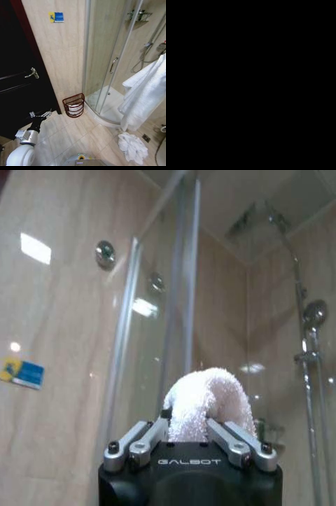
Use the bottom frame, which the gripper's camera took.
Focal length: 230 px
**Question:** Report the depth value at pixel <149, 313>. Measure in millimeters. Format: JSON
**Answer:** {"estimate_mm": 842}

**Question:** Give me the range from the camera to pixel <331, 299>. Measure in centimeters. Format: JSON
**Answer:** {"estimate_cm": 105.6}

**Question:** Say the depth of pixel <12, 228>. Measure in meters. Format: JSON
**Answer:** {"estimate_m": 0.843}

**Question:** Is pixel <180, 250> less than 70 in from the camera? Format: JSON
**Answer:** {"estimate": true}

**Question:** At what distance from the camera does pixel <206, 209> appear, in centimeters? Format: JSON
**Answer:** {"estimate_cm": 134.3}

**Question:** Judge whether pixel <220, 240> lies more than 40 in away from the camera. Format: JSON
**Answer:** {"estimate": true}

